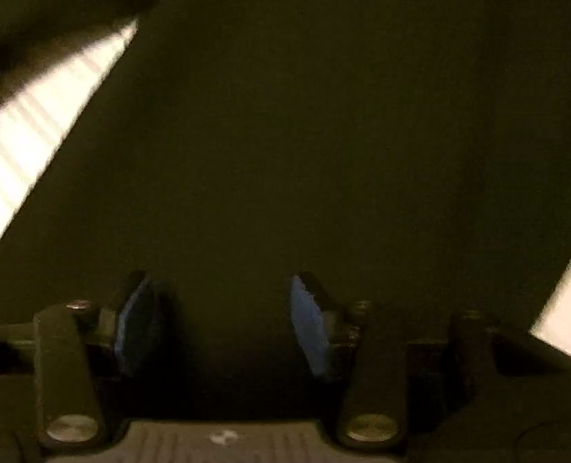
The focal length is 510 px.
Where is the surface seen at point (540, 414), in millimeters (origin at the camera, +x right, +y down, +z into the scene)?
(39, 29, 68)

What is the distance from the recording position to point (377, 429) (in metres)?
0.070

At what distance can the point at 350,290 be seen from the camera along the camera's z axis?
163mm

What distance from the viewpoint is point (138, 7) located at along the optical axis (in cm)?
19.1

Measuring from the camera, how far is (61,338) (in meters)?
0.089

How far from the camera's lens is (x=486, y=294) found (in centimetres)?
16.4

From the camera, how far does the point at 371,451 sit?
66 mm

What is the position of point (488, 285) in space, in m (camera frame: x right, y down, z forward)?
(0.069, 0.019, 0.165)

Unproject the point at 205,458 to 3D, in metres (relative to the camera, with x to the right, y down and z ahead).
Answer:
(-0.010, 0.030, 0.063)

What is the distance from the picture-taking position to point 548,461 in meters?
0.058

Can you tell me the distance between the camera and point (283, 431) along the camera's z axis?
0.070 meters

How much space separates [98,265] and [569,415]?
0.470 feet

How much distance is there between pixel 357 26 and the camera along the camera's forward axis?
18.3 cm
